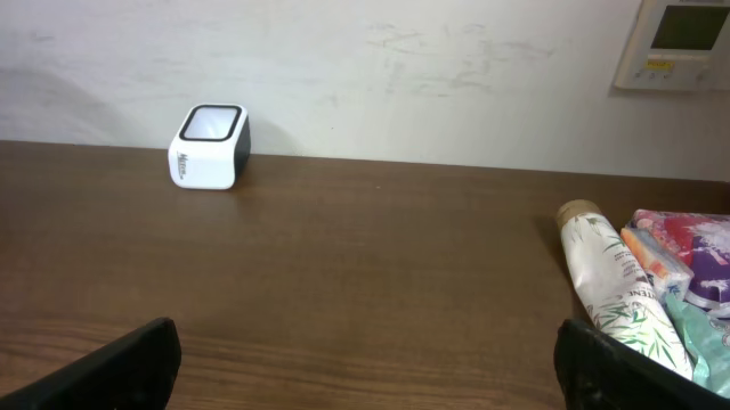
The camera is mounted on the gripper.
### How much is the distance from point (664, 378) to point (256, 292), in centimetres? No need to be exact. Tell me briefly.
The straight-line distance between point (664, 378) and point (256, 292) is 32 centimetres.

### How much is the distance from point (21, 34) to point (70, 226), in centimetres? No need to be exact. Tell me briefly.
The straight-line distance between point (21, 34) and point (70, 226) is 38 centimetres.

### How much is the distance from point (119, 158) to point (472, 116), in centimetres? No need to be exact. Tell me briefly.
The straight-line distance between point (119, 158) and point (472, 116) is 58 centimetres.

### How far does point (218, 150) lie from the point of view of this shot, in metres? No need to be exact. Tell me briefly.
Point (218, 150) sits 0.50 metres from the camera.

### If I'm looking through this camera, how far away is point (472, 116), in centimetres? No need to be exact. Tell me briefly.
In camera coordinates, point (472, 116) has a depth of 58 centimetres.

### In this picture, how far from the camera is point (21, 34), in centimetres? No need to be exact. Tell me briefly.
The distance between the lens and point (21, 34) is 58 centimetres.

